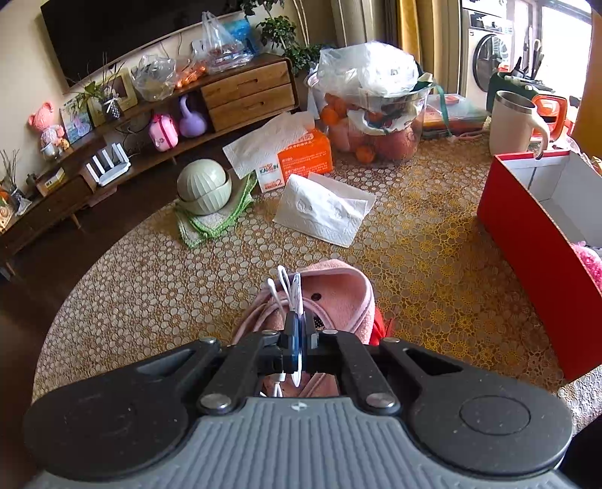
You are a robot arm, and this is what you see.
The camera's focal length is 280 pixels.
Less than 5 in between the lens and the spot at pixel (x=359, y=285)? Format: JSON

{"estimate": false}

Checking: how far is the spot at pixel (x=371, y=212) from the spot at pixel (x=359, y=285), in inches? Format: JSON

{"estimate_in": 7.5}

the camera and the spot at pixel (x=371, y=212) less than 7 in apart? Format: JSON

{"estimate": false}

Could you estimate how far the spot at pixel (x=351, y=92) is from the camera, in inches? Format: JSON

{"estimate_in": 13.9}

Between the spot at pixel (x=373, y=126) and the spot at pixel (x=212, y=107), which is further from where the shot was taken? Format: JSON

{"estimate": "spot at pixel (x=212, y=107)"}

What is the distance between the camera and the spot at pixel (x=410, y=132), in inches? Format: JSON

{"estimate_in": 16.8}

